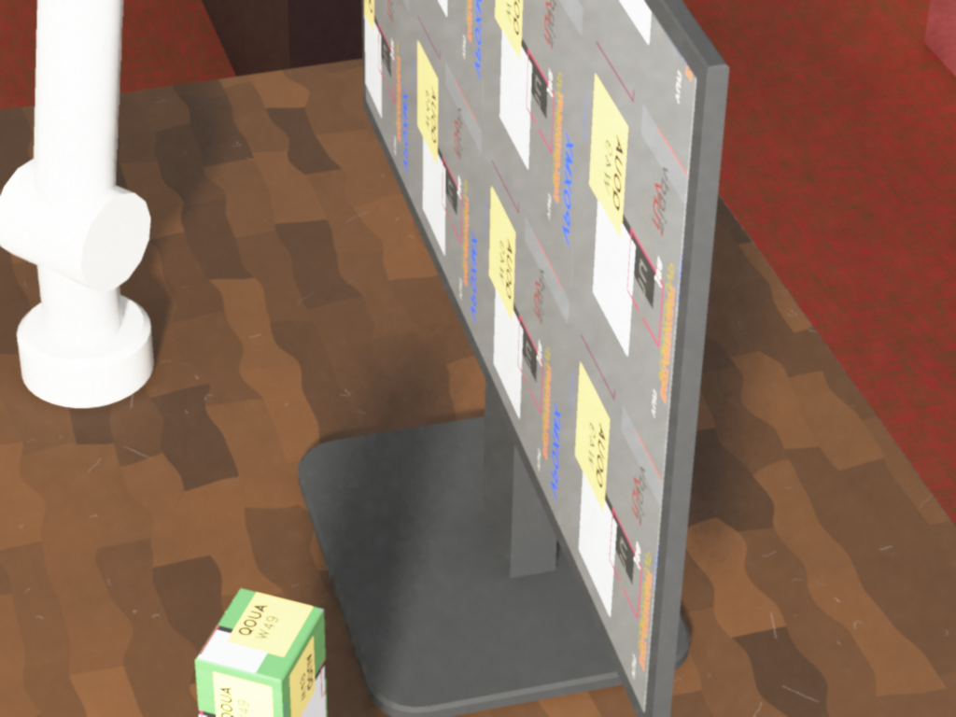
Find the distance between the spot at pixel x=498, y=704 and the monitor @ x=569, y=344.
a. 0.14 metres
b. 0.08 metres
c. 0.24 metres
d. 0.43 metres
Answer:
c
Say which is nearer to the lens: the monitor @ x=569, y=344 or the spot at pixel x=476, y=373.
a. the spot at pixel x=476, y=373
b. the monitor @ x=569, y=344
Answer:
b
How much greater is the camera distance to the spot at pixel x=372, y=347 than to the spot at pixel x=582, y=641?
a. 0.21 metres
b. 0.10 metres
Answer:
a
How far is the spot at pixel x=471, y=464 from me, looking through this camera?
a. 0.80 metres
b. 1.35 metres
c. 2.28 metres
Answer:
b
